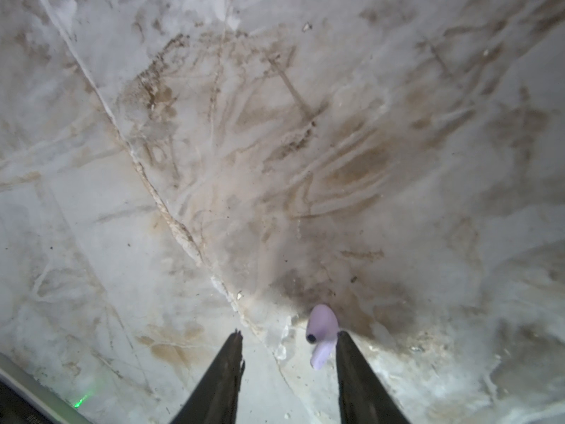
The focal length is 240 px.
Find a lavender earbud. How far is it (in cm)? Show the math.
Location: (323, 324)
Edge pixels: (314, 368), (327, 306)
Size in pixels = √((327 - 314)² + (368 - 306)²) = 63 px
Physical size ≈ 3.1 cm
Distance = focal length × physical size / size in pixels = 240 × 3.1 / 63 = 11.8 cm
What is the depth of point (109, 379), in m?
0.179
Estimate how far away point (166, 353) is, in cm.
15.6
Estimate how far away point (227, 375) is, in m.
0.072
